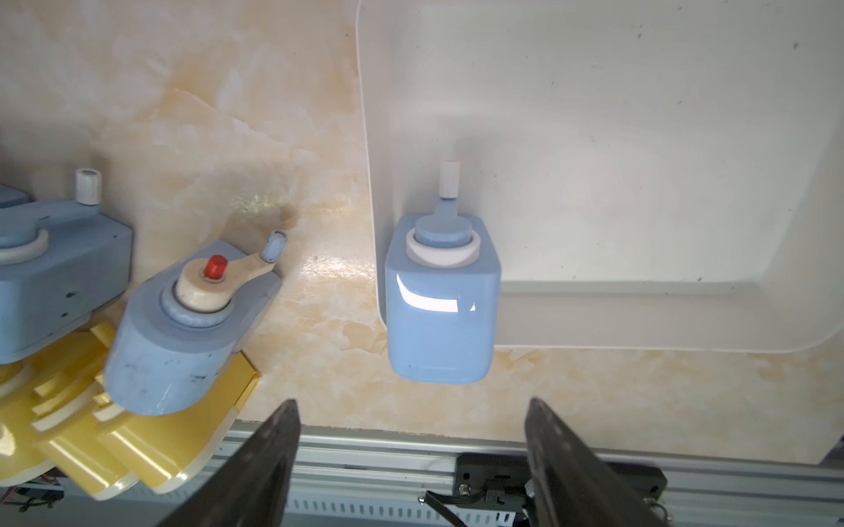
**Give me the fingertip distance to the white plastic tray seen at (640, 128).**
192mm

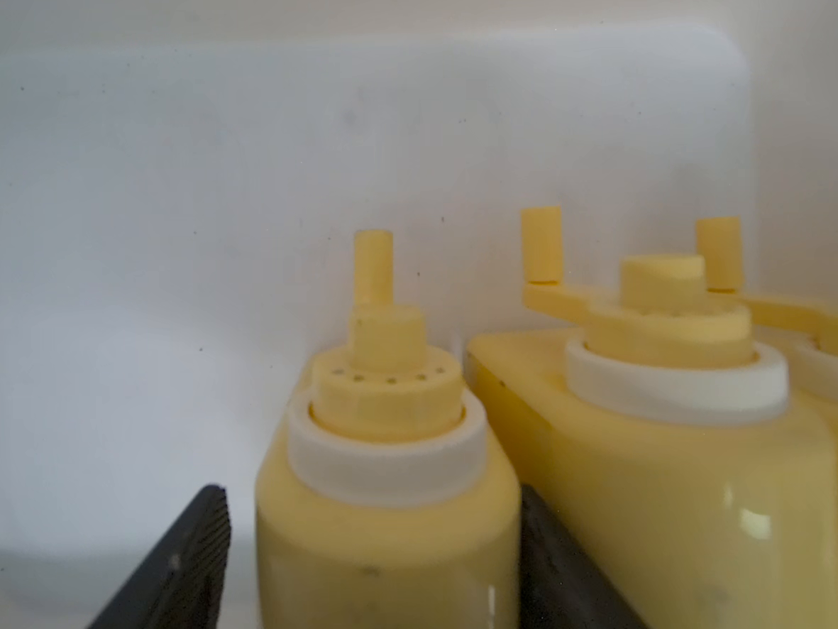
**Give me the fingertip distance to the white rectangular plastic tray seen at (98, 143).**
128mm

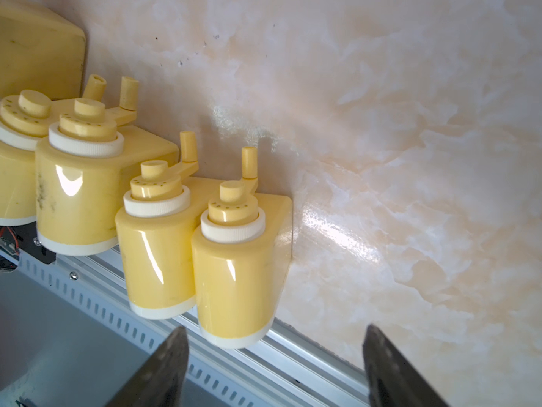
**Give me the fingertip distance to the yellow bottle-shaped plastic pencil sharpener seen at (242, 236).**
51mm

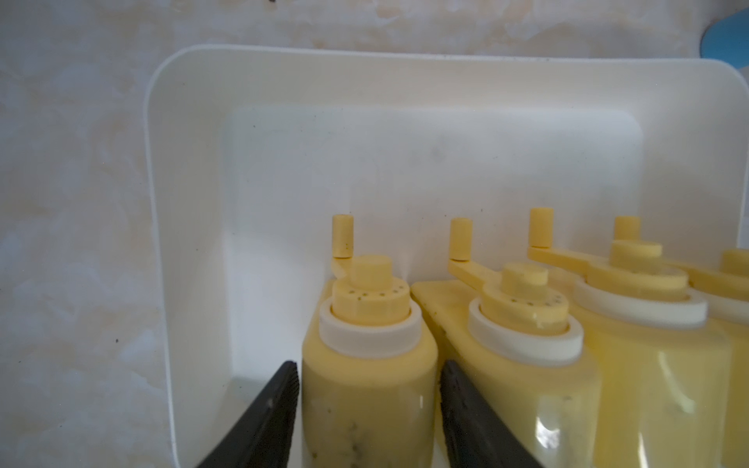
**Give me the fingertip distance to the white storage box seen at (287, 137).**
119mm

